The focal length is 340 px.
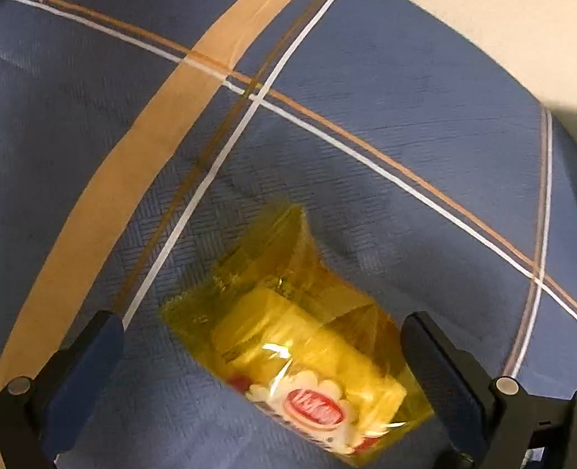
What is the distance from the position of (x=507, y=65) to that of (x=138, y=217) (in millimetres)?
284

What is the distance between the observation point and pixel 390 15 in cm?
18.9

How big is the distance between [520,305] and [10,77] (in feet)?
1.05

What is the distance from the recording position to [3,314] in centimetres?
10.7

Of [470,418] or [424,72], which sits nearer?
[470,418]

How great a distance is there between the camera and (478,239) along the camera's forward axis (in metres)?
0.17

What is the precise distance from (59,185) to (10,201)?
0.03m

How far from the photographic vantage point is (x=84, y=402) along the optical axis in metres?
0.07

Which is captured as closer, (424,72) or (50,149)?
(50,149)

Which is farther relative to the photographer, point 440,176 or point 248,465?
point 440,176

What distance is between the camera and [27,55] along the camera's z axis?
5.08 inches

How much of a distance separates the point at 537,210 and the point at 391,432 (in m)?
0.18

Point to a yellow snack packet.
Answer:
(305, 348)

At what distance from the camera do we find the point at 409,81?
0.581ft

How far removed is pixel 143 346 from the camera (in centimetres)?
12.2

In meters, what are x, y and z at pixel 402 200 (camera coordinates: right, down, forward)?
(0.055, -0.016, 0.158)

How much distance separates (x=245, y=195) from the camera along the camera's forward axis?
142mm

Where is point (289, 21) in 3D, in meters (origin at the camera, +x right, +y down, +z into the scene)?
(0.003, -0.121, 0.168)
